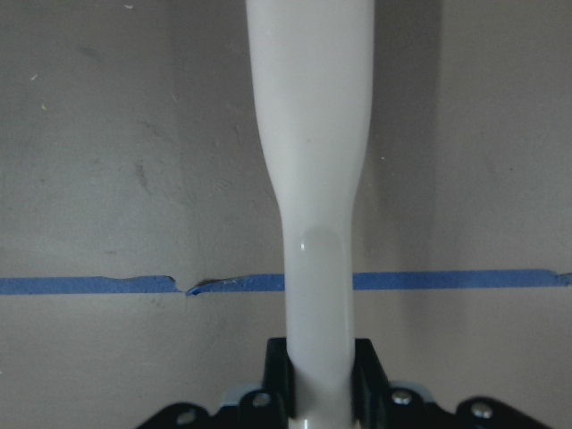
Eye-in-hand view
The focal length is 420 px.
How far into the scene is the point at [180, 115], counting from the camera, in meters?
Around 0.188 meters.
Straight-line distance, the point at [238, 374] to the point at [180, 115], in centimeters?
Around 14.3 centimeters.
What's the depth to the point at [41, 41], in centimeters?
Around 18.0 centimeters.
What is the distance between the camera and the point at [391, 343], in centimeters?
Around 22.1 centimeters.
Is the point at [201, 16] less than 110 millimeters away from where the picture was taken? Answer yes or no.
No.
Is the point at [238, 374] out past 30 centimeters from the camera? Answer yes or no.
No.
